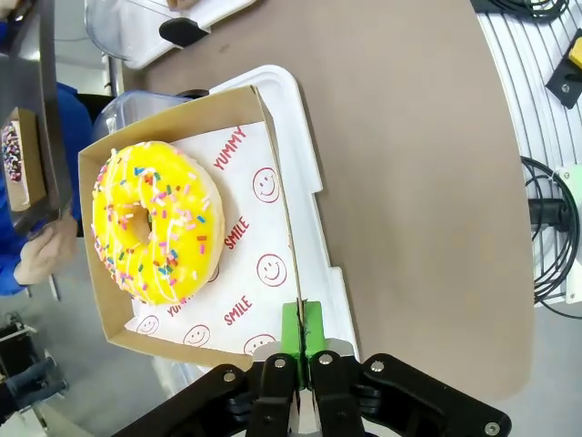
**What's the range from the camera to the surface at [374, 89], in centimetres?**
About 37.8 cm from the camera.

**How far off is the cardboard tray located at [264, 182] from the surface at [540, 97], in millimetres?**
I get 520 mm.

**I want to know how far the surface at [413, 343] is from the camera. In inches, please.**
The camera is 16.2 in from the surface at [413, 343].

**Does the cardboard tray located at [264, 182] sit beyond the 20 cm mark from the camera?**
No.

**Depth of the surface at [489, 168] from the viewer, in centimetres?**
The depth is 34.1 cm.

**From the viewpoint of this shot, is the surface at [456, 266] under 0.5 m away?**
Yes.

